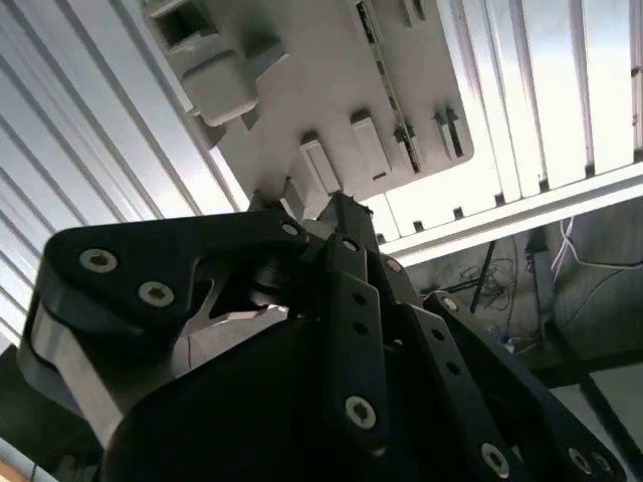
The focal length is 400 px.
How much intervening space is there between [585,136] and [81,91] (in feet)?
1.439

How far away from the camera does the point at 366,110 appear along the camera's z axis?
1.086ft

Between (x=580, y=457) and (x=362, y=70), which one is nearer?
(x=580, y=457)

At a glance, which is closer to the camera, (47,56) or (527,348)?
(47,56)

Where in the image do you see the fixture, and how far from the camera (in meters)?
(302, 60), 0.314 meters

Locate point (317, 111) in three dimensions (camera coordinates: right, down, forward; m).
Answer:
(-0.002, -0.106, 0.334)

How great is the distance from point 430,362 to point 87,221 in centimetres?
42.4

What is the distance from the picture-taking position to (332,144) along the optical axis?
34.7cm

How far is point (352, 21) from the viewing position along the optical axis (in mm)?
298

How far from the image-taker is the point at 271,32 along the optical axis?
30.5 centimetres

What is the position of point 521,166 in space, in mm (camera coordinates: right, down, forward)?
(183, -65, 358)

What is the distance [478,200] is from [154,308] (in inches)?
14.17

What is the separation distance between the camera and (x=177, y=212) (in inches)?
15.81

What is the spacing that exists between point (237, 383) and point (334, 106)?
11.63 inches

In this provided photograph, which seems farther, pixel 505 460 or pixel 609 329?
pixel 609 329

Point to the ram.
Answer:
(387,70)

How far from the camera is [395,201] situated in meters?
0.383

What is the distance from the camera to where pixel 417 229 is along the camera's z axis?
1.319 ft

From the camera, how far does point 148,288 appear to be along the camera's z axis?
7.5cm
